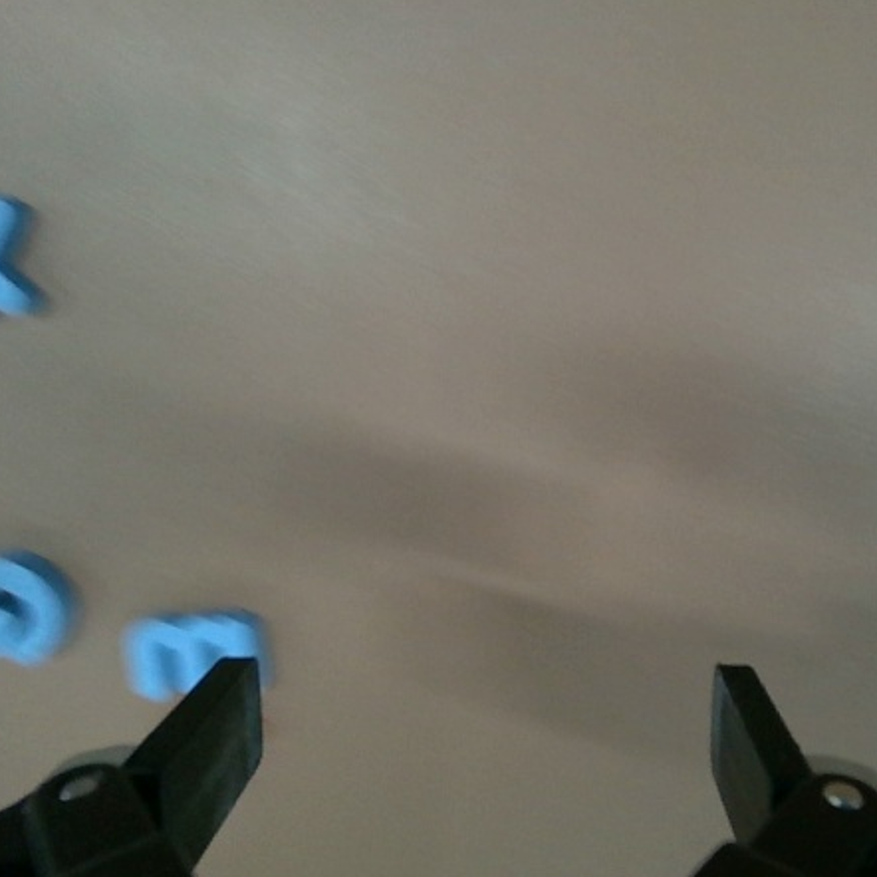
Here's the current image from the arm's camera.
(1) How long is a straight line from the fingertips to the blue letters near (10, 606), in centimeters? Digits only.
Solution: 16.1
